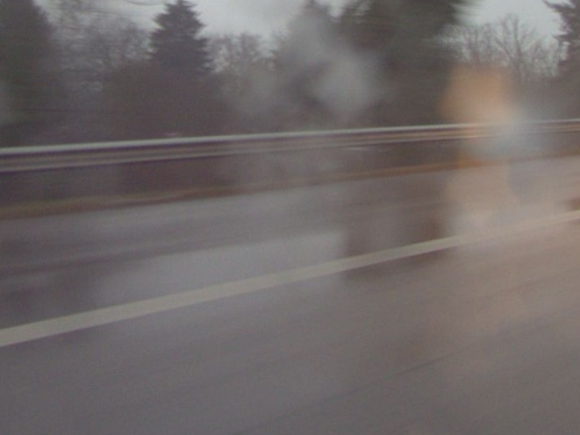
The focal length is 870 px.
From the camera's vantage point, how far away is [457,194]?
40.9 ft

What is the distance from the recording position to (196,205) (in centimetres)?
1092

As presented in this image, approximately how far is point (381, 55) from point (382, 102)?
4.79 ft

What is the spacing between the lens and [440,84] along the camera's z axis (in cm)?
2400

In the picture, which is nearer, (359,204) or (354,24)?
(359,204)

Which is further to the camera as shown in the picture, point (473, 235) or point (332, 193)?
point (332, 193)

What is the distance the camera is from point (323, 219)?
996 cm

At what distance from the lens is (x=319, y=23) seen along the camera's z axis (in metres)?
76.1

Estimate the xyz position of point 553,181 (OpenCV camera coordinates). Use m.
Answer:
(4.00, -0.59, 14.50)

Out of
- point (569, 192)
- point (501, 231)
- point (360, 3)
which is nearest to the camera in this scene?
point (501, 231)

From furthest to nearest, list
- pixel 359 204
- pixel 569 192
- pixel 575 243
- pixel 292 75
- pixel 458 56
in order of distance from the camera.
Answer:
pixel 292 75, pixel 458 56, pixel 569 192, pixel 359 204, pixel 575 243

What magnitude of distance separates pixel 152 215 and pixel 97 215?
2.03ft

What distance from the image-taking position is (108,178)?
51.8 ft

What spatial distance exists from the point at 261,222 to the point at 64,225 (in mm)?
2149

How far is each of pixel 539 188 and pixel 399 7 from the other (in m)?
9.64

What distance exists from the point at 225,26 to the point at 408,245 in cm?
1058

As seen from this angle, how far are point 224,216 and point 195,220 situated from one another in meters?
0.62

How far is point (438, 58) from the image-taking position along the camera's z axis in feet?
74.7

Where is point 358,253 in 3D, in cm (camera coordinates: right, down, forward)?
(167, 81, 2301)

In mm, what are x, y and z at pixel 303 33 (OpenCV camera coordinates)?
(1240, -15386, 76365)

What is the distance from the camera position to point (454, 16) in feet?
73.6

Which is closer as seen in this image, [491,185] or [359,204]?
[359,204]

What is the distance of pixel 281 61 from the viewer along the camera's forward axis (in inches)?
3075
